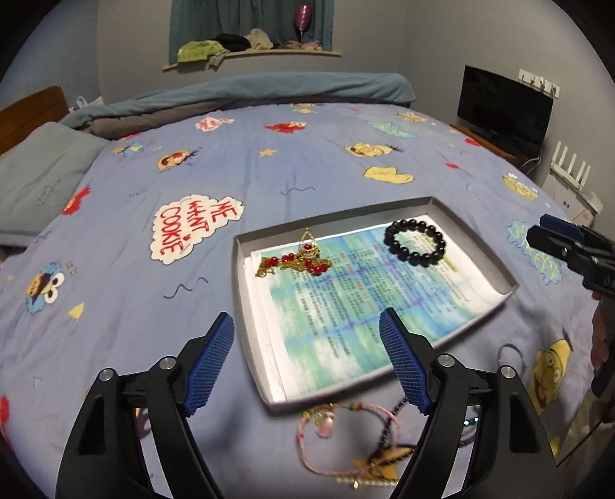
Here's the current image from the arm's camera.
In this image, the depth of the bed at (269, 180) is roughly 41.1 centimetres.
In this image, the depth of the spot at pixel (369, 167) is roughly 44.9 centimetres.
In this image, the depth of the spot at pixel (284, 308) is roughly 23.2 centimetres.
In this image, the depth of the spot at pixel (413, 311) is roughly 22.5 centimetres.
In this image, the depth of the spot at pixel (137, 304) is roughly 22.3 centimetres.
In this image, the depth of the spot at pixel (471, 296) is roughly 23.1 centimetres.
